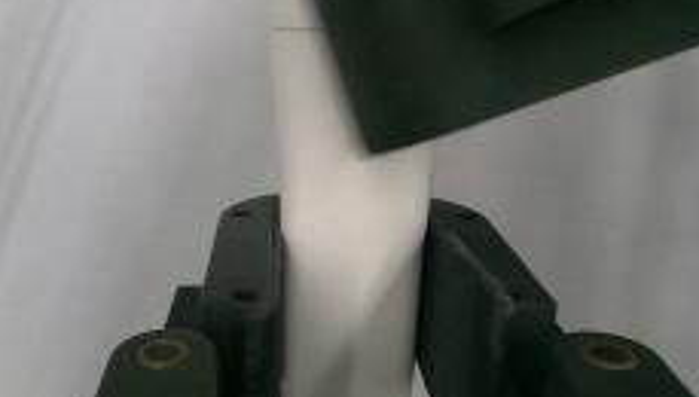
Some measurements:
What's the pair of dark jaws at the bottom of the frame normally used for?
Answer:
They're gripper fingers, used to grasp and hold objects.
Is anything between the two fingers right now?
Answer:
Yes, a white piece.
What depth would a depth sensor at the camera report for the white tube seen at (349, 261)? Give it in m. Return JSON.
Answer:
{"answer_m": 0.096}
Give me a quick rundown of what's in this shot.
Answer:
Two dark gripper jaws come up from the bottom edge, one on each side of a long white piece. A dark, flat-sided object with a sharp corner covers part of the white piece at the top right. The background is a plain, light grey surface with a few soft creases or shadows.
